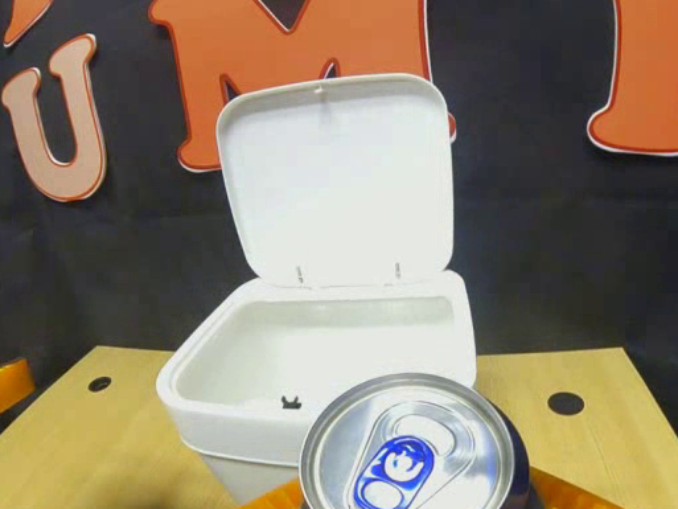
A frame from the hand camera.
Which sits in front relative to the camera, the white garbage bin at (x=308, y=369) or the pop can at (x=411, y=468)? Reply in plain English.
The pop can, it seems.
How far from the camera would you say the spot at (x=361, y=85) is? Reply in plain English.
I'd estimate 11.3 in.
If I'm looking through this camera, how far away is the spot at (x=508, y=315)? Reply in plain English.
21.6 in, roughly.
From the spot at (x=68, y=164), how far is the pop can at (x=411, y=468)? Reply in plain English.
Estimated: 26.7 in.
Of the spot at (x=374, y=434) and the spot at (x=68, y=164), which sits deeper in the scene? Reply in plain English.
The farther one is the spot at (x=68, y=164).
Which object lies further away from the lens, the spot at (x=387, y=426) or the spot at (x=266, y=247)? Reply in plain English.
The spot at (x=266, y=247) lies farther out.
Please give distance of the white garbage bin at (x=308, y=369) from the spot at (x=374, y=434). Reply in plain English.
It comes to 12.2 in.
